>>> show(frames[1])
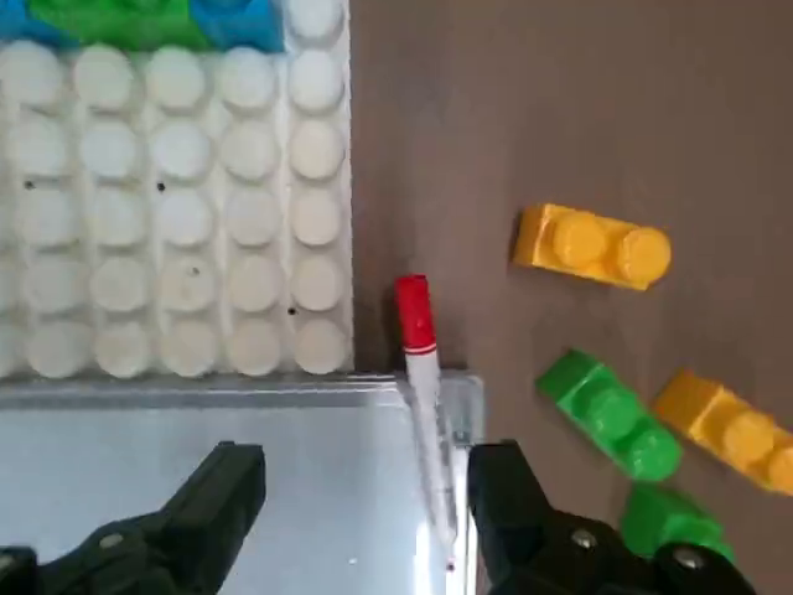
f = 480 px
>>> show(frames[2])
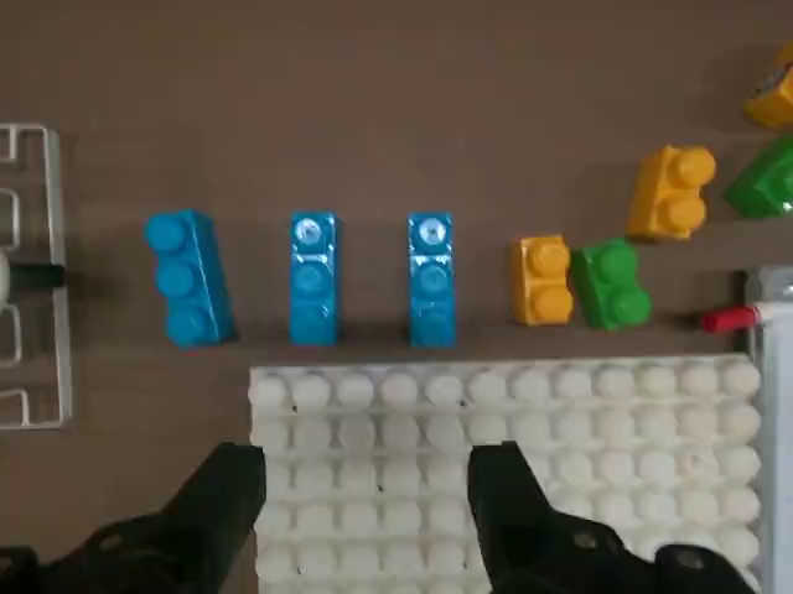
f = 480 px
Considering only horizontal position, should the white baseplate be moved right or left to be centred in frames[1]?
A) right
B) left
A
